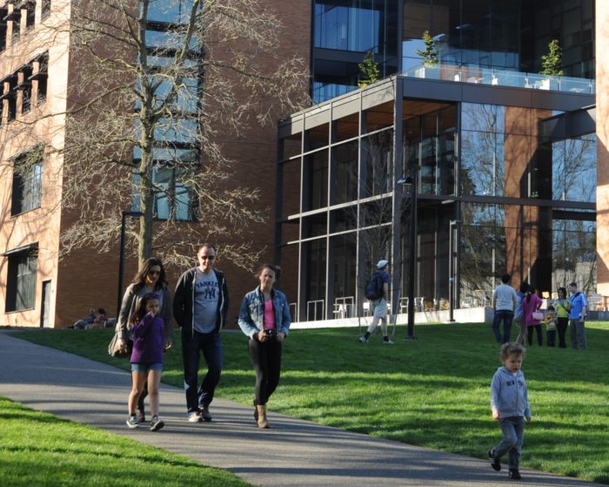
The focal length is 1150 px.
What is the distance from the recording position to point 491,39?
53344 mm

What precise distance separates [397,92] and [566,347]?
14.9 metres

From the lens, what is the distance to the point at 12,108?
5312 cm

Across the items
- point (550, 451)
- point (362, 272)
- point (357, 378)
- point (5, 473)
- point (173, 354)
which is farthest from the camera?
point (362, 272)

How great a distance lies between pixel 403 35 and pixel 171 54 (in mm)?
16022

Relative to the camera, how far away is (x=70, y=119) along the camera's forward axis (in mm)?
26922

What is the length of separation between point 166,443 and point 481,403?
16.7 feet

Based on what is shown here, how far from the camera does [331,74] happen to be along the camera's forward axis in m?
51.9

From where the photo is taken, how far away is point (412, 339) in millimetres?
25484

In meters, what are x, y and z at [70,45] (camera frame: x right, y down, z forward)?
(-5.43, -4.59, 26.70)

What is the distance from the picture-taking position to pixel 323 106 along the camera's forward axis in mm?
44219

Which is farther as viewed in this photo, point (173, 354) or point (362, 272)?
point (362, 272)

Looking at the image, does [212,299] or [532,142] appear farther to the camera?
[532,142]

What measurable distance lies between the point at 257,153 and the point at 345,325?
11869 millimetres

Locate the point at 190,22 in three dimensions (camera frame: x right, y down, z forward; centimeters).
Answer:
(-257, -500, 2595)

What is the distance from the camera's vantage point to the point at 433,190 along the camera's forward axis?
4025 cm

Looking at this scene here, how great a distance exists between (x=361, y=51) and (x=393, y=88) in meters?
11.8

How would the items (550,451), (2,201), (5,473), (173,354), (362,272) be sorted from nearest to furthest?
(5,473), (550,451), (173,354), (362,272), (2,201)

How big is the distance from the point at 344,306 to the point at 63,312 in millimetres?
11126

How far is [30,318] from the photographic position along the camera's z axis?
4794 cm

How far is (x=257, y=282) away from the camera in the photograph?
4794 centimetres

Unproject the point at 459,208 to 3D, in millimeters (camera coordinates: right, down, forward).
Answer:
(5386, -1207, 39812)

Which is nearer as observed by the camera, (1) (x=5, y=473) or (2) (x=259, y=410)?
(1) (x=5, y=473)
